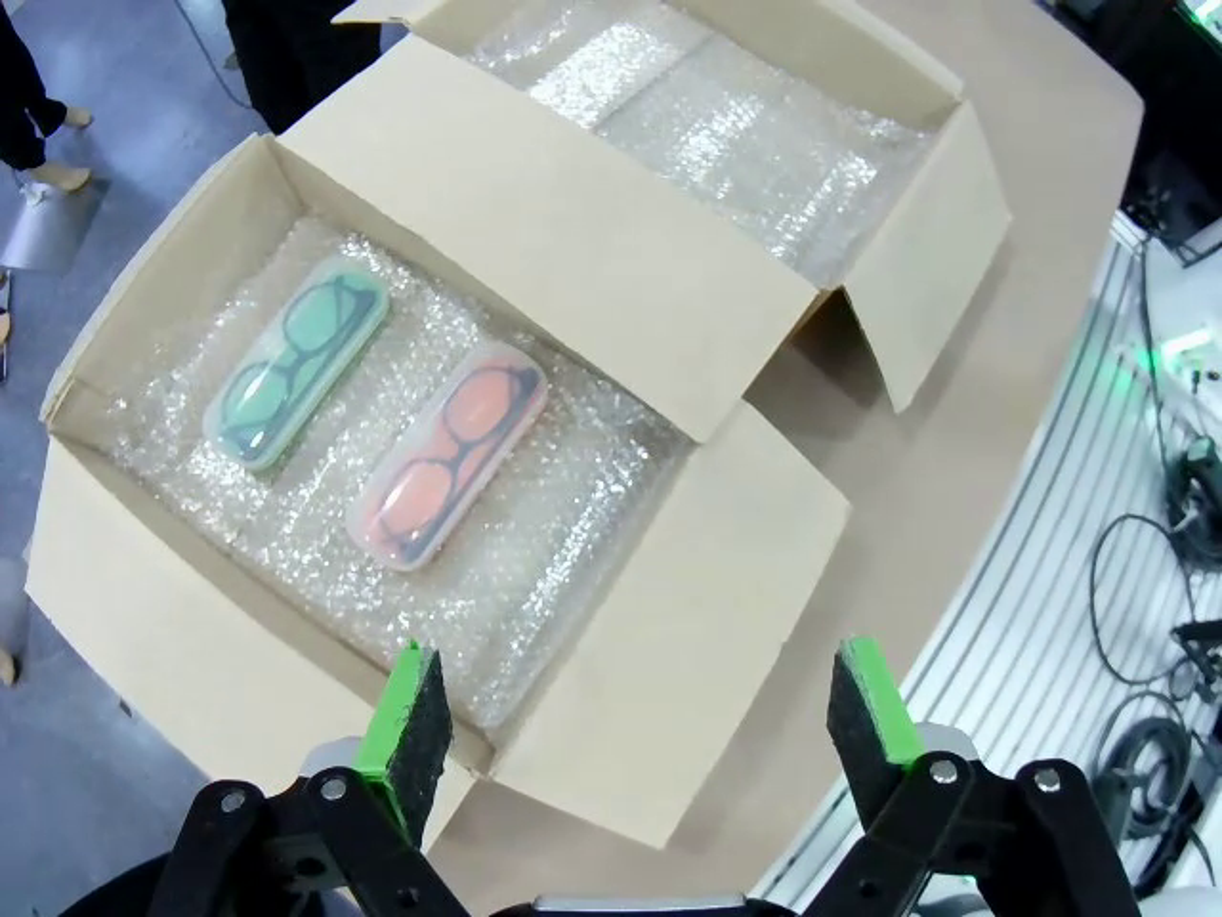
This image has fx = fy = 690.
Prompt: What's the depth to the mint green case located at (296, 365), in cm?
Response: Along the camera's viewing axis, the mint green case located at (296, 365) is 42.1 cm out.

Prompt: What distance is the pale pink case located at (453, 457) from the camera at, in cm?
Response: The camera sees the pale pink case located at (453, 457) at a depth of 45.6 cm.

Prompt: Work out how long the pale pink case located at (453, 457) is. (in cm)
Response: The physical length of the pale pink case located at (453, 457) comes to roughly 16.8 cm.

